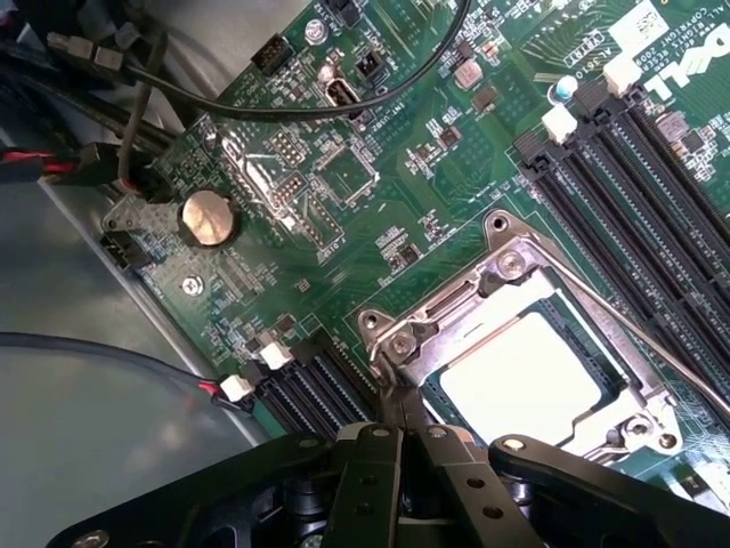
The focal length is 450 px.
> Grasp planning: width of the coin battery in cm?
2.4 cm
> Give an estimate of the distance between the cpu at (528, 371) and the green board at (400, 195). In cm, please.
7.3 cm
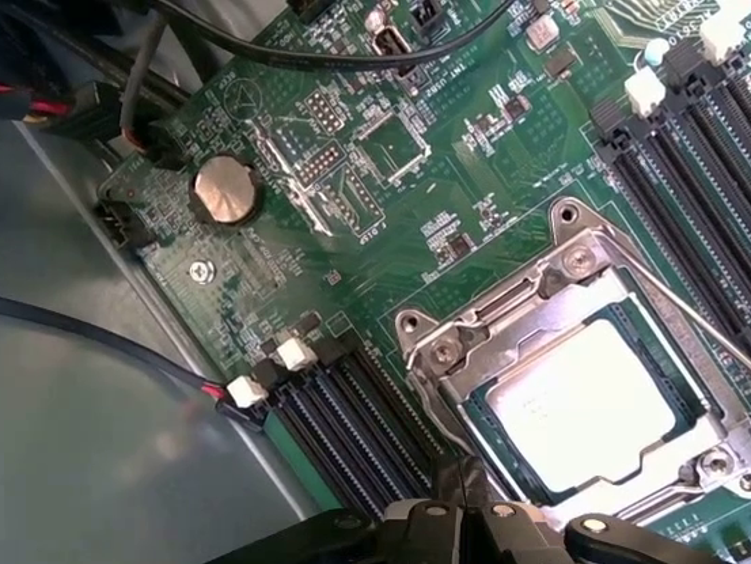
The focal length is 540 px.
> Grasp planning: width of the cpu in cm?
4.3 cm
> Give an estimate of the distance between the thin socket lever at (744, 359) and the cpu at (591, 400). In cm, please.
4.0 cm
